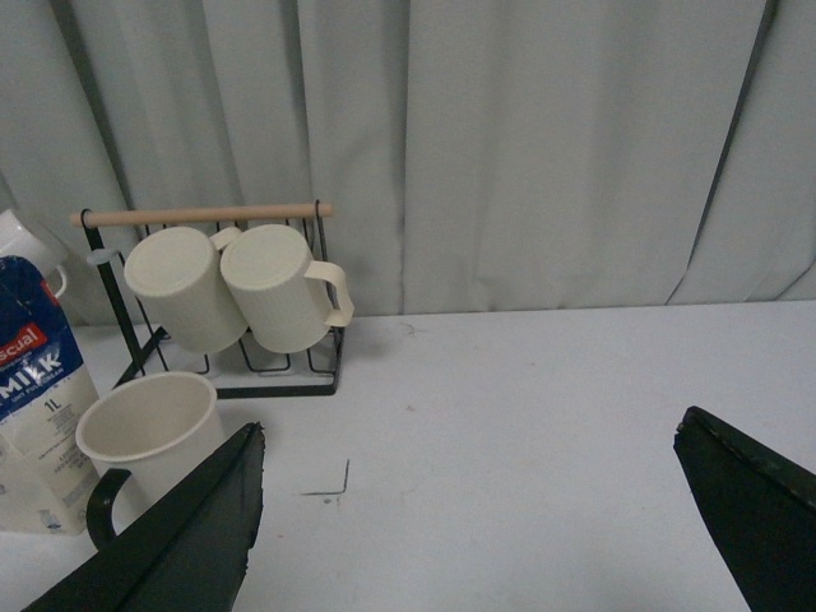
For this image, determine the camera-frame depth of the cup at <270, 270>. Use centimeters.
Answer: 41.5
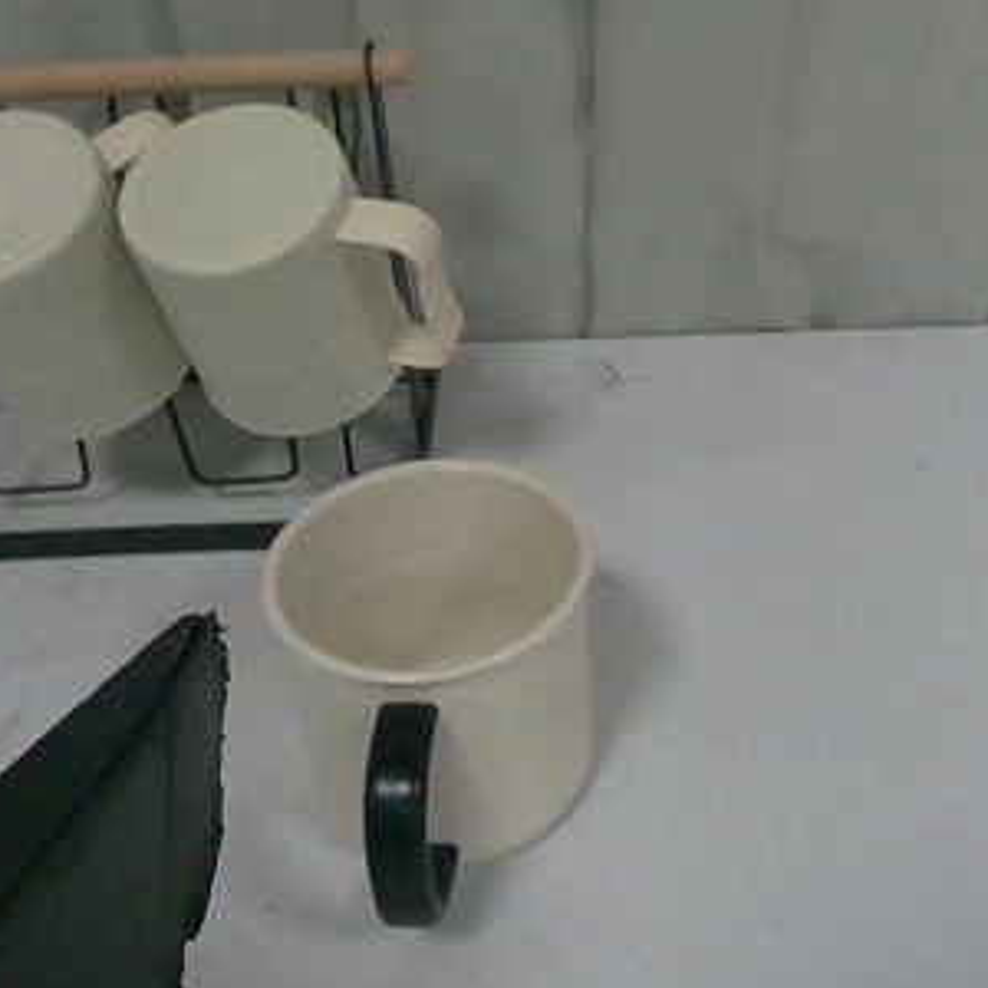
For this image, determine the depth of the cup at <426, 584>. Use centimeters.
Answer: 44.7
